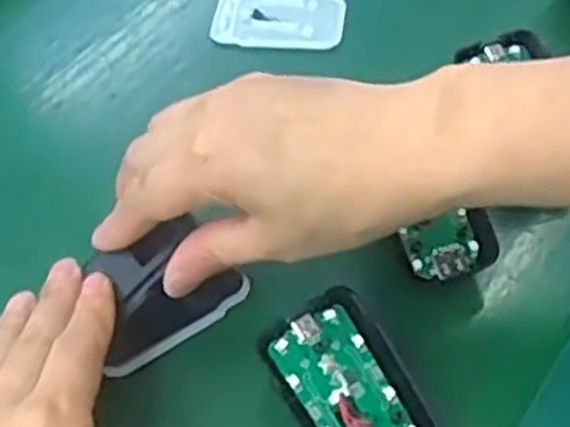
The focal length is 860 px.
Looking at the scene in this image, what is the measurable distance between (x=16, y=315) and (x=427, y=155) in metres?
0.176

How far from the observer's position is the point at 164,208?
1.000 feet

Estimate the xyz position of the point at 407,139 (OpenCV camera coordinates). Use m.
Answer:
(0.039, -0.023, 0.270)

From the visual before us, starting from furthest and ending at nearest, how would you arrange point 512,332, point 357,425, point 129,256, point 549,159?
1. point 512,332
2. point 129,256
3. point 357,425
4. point 549,159

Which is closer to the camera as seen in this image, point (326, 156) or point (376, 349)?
point (326, 156)

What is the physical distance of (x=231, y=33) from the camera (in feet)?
1.496

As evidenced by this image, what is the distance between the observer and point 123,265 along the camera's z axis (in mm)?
343

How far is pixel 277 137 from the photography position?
283mm

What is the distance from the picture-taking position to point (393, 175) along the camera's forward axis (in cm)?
27.1

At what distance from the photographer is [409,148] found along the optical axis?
0.269m

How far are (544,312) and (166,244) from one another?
170 mm

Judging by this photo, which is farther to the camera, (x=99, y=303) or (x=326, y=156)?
(x=99, y=303)

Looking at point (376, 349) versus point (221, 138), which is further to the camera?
point (376, 349)

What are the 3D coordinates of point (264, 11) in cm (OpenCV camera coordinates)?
(-1.1, -10.8, 46.0)

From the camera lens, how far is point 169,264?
13.01 inches

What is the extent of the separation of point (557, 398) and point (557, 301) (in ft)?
0.221

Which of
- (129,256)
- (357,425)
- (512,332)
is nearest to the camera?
(357,425)

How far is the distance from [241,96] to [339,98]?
35mm

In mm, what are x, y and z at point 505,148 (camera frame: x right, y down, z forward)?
(68, -20, 264)

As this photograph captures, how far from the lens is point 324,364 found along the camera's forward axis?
31.4cm

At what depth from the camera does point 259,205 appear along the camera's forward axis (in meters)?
0.287

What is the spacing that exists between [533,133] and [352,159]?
0.057 m

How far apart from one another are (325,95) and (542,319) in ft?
0.513
